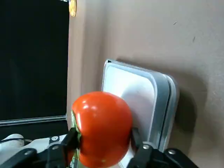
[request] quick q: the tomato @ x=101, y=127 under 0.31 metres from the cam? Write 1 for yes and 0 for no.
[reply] 1
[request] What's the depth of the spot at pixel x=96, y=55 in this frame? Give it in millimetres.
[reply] 432 millimetres.
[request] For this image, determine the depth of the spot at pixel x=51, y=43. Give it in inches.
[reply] 47.1 inches.
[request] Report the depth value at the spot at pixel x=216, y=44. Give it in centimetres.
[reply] 11.3 centimetres.
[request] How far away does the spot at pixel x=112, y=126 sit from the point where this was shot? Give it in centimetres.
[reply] 13.1 centimetres.
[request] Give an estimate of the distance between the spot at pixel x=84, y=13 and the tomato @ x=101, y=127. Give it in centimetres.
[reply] 58.6 centimetres.
